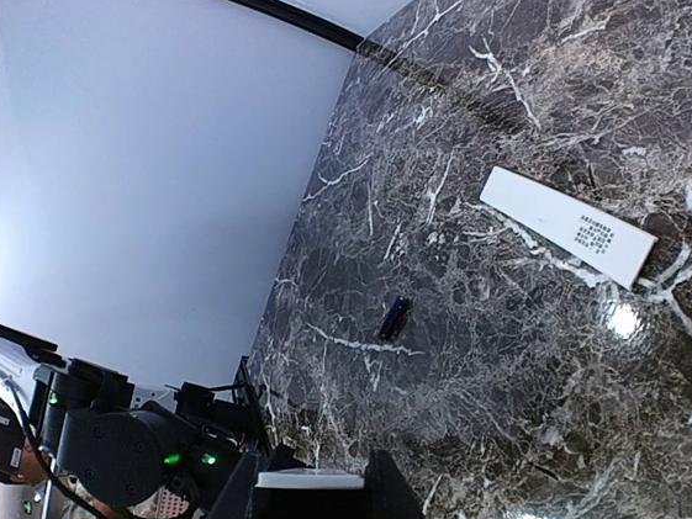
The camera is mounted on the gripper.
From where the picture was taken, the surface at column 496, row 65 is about 33.3 centimeters away.
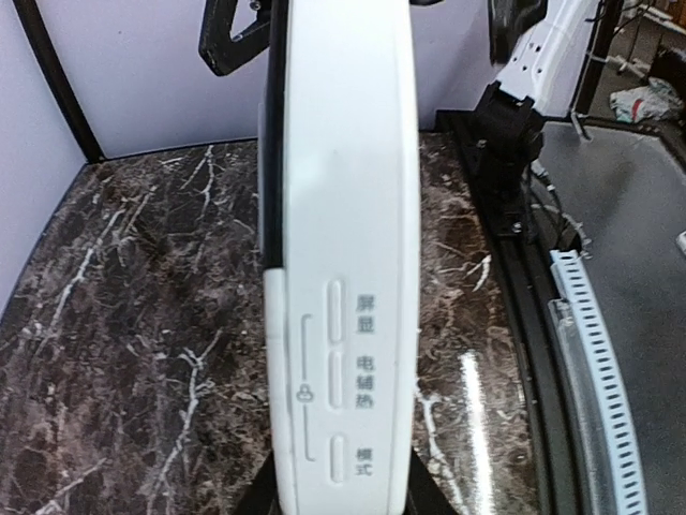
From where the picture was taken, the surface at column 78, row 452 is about 29.3 centimeters away.
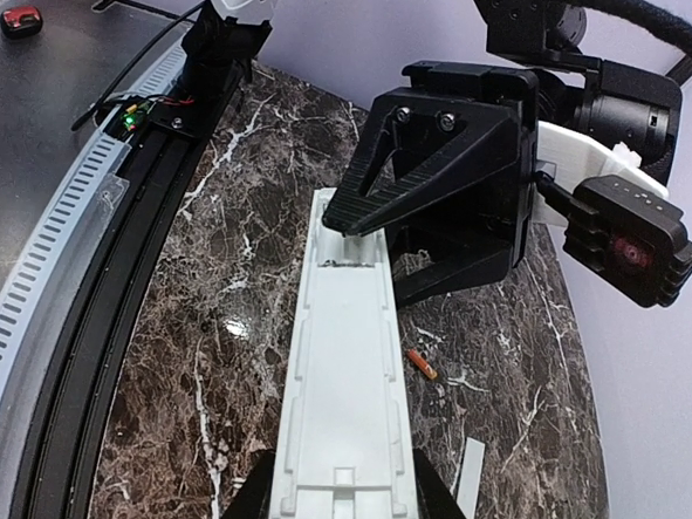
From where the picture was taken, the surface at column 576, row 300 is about 72.7 centimeters away.
